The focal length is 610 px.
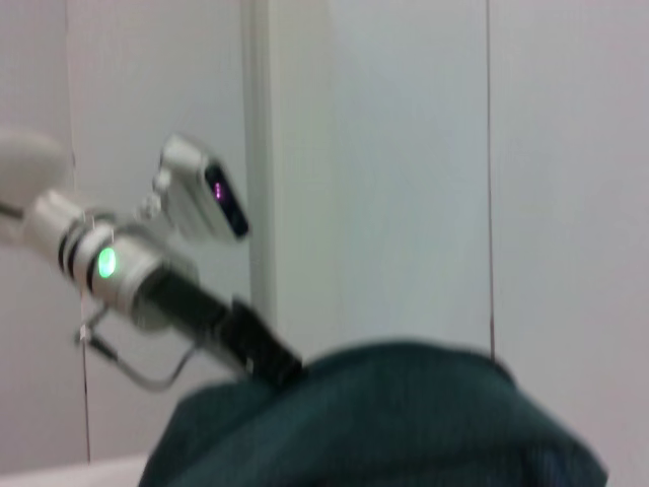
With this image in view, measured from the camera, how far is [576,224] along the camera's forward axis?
50.4 centimetres

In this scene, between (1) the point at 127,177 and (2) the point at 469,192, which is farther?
(1) the point at 127,177

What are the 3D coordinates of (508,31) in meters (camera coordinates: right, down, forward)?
(0.158, -0.191, 0.554)

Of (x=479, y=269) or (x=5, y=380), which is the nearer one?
(x=479, y=269)

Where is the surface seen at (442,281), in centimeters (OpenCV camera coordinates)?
(12.5, 4.1, 68.9)

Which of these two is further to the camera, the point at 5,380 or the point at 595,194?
the point at 5,380

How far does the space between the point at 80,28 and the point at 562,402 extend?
1270 millimetres

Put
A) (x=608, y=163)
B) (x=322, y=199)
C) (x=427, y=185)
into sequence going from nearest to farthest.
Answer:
(x=608, y=163) → (x=427, y=185) → (x=322, y=199)

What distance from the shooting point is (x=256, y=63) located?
142.6cm

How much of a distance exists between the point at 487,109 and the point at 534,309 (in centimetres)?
19.5

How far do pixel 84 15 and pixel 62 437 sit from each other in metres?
0.95

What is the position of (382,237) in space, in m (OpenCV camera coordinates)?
(0.069, -0.010, 0.818)

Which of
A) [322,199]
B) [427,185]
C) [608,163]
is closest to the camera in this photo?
[608,163]

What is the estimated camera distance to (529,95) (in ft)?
1.76

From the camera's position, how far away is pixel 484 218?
2.006 ft

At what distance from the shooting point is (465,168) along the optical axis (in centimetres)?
63.4

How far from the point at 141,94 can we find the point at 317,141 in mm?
547

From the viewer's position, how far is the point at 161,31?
4.566ft

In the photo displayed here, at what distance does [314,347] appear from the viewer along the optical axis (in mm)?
1161

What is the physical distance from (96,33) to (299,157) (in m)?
0.58

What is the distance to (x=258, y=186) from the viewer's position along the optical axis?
1.48 metres

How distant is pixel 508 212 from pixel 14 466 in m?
1.31

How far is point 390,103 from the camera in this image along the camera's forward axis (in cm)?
76.9
